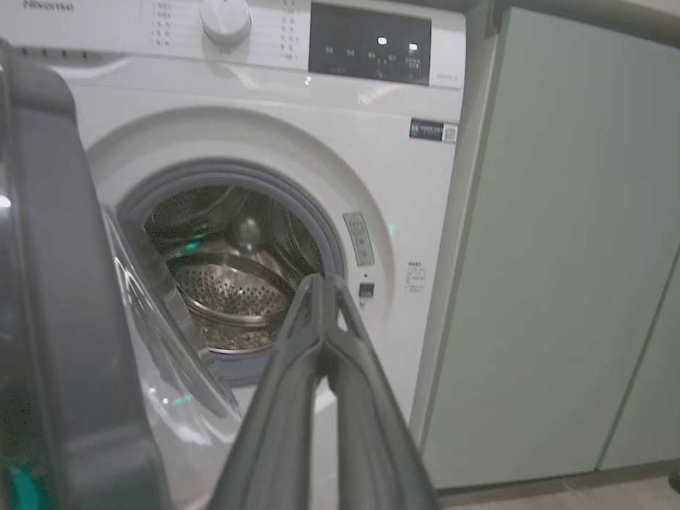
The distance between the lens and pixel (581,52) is 468 millimetres.
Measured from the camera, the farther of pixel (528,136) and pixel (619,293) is pixel (619,293).
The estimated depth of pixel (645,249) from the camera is 579 millimetres.
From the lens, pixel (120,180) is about 430 millimetres away.
